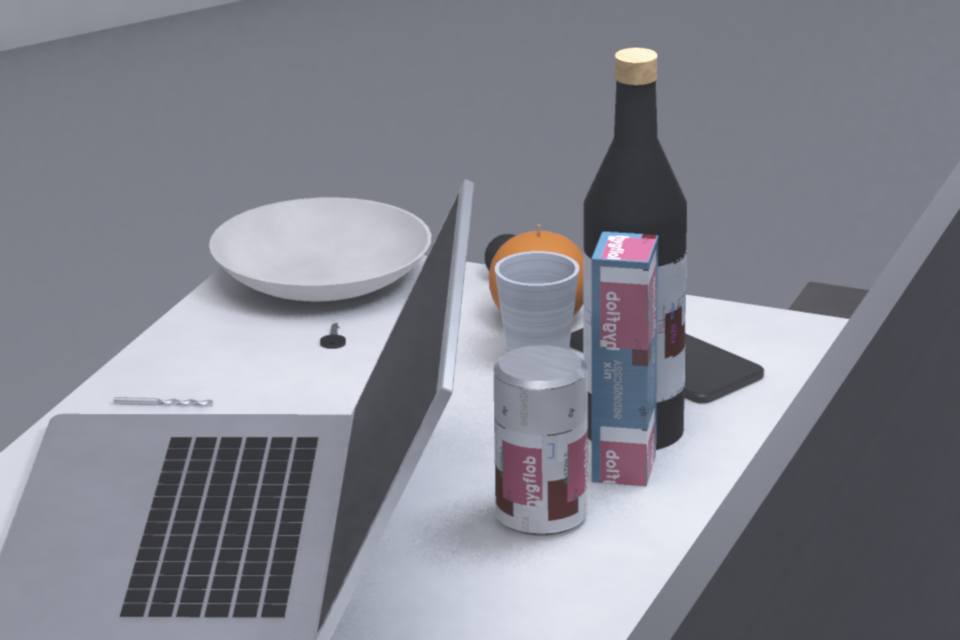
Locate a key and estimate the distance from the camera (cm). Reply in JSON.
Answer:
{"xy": [333, 339], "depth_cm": 241.7}

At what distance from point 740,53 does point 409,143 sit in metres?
0.699

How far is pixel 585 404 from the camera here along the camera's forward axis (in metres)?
2.099

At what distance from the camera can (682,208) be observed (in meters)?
2.177

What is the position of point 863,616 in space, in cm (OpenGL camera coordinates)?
(23.7, -18.3, -184.4)

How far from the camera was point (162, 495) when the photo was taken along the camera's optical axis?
216.0 cm

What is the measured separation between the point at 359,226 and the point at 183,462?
0.442 metres

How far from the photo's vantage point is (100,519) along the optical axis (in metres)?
2.129

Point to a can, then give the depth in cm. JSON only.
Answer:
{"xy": [540, 440], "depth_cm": 208.6}

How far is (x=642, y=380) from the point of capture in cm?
215.0

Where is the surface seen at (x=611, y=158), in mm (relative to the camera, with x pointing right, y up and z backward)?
(95, 117, -2166)

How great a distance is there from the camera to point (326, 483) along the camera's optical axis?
2173 mm

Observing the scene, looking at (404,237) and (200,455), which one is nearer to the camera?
(200,455)

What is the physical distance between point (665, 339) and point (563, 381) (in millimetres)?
155

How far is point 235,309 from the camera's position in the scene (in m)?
2.481

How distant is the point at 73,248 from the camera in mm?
4489

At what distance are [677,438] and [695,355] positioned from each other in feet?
0.440

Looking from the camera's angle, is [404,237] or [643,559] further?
[404,237]

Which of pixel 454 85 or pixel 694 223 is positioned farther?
pixel 454 85
